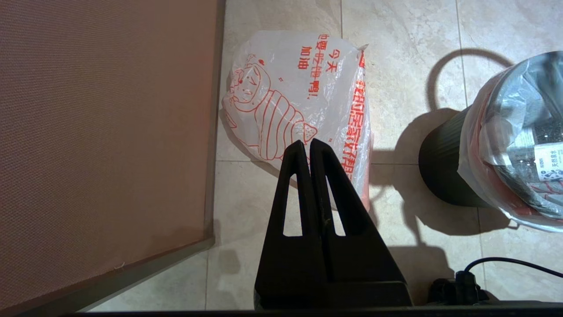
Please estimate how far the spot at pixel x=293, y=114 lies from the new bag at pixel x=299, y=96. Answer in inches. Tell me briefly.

Straight line: 1.6 in.

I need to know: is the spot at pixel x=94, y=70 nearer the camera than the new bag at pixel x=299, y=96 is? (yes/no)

Yes

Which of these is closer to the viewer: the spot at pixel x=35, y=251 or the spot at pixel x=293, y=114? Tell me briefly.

The spot at pixel x=35, y=251, I think.

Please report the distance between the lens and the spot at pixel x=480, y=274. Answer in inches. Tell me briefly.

Maybe 24.9 in.

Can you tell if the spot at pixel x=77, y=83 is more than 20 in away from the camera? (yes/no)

No

